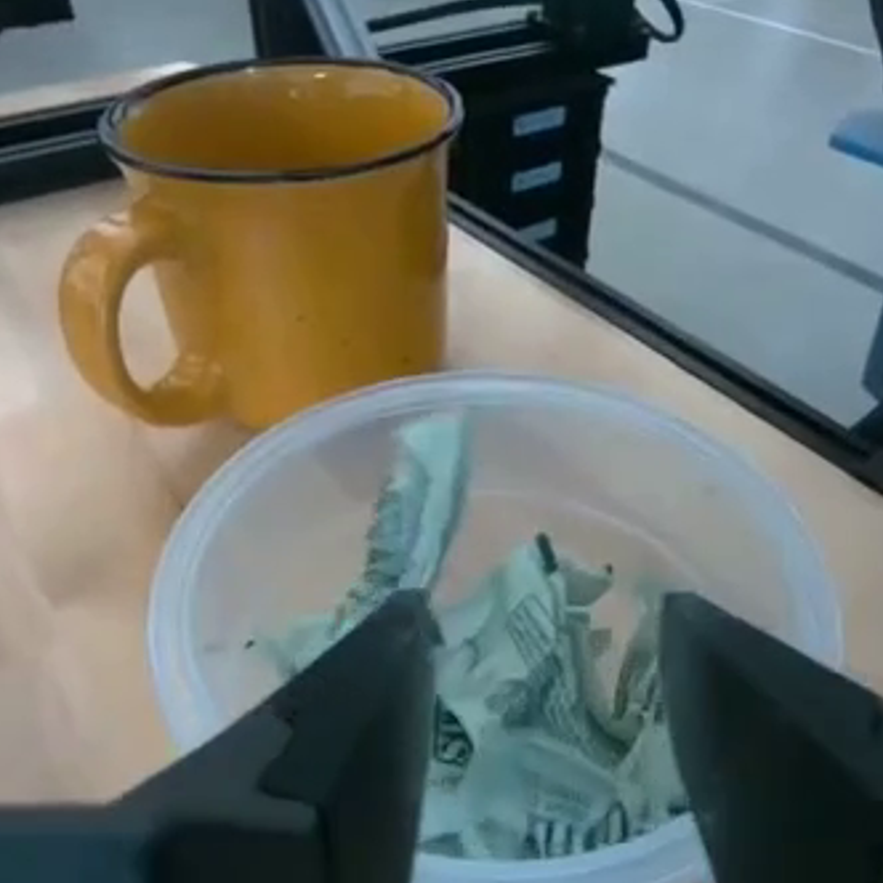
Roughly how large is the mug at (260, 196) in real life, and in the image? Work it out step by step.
Physical size ~ 13.0 cm
Edges: (244, 425), (271, 61)
Apparent size = sqrt((271 - 244)**2 + (425 - 61)**2) = 365 px
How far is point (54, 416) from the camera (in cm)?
30.3
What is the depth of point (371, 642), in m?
0.09
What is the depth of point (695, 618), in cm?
9.6
